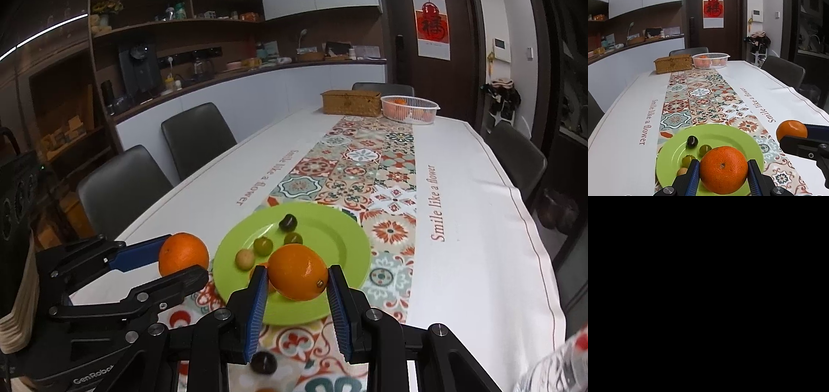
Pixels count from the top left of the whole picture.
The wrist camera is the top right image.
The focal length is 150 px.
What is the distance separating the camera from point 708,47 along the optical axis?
7.727 ft

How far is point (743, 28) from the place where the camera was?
2155 mm

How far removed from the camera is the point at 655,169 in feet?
0.903

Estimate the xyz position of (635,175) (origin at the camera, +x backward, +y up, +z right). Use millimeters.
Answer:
(-258, -159, -168)

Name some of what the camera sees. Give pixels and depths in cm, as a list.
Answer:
- green plate [725,134]: 34.1 cm

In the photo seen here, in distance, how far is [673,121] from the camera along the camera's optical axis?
437 mm

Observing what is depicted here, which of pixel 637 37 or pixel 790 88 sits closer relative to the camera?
pixel 790 88

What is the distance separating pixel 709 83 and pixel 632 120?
0.396m

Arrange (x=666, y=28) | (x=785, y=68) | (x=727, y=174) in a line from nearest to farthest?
1. (x=727, y=174)
2. (x=785, y=68)
3. (x=666, y=28)

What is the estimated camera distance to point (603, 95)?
1.177m

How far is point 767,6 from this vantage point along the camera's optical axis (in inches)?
72.69

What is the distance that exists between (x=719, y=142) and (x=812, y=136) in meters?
0.233

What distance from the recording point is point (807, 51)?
1839mm

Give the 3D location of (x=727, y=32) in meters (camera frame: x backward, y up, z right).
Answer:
(-2.293, 1.128, 0.298)

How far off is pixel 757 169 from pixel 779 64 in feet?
2.758

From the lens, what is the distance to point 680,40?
5.927ft

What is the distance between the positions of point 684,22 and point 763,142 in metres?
2.091

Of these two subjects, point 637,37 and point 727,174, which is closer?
point 727,174
